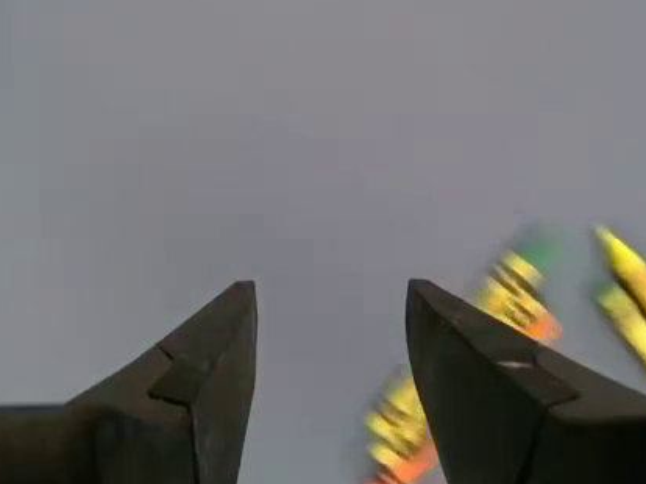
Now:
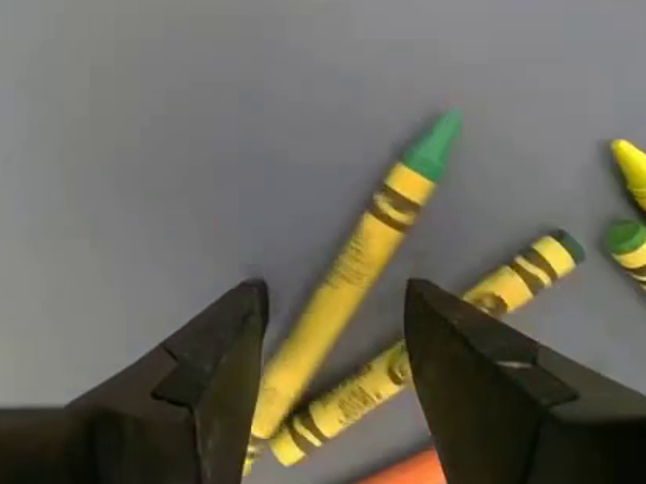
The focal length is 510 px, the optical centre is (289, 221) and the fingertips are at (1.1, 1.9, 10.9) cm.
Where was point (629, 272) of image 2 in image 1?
[609, 313]
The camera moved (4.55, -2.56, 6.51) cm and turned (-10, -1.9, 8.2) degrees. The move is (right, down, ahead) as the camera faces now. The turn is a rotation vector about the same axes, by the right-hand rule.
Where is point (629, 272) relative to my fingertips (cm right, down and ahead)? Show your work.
Same point in image 1: (609, 313)
Lens distortion: small
Without the rotation = (609, 313) rotated by (10, 1.9, -8.2) degrees = (634, 176)
Parallax in y = 176 - 272 = -96 px
Pixels from centre = 176 - 221 = -45 px
Depth = (focal length * move down - pixels from centre * move ahead) / parallax = (510 * (-2.56) - (-45) * 6.51) / (-96) = (-1305.6 - (-292.95)) / (-96) = -1012.65 / (-96) = 10.5 cm
Right of the camera = (x - centre x) * depth / focal length = (629 - 289) * 10.5 / 510 = 7.0 cm
Down from the camera = (y - centre y) * depth / focal length = (272 - 221) * 10.5 / 510 = 1.1 cm
From the fingertips = (right, down, depth) - fingertips = (7.0, 1.1, 10.5) - (1.1, 1.9, 10.9) = (5.9, -0.8, -0.4) cm
Is that point where the fingertips would close? no
